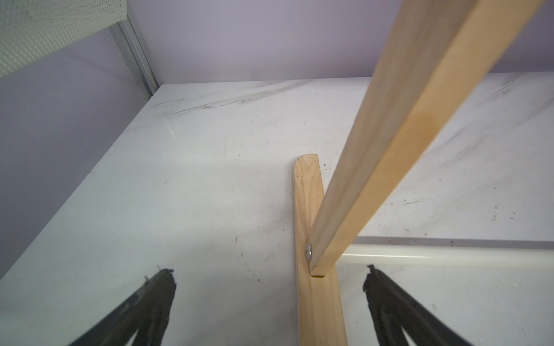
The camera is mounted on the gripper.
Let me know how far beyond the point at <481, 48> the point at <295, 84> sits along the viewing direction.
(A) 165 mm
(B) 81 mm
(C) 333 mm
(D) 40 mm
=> C
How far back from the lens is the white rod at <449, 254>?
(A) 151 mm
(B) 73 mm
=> A
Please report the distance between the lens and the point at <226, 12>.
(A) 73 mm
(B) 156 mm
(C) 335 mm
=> C
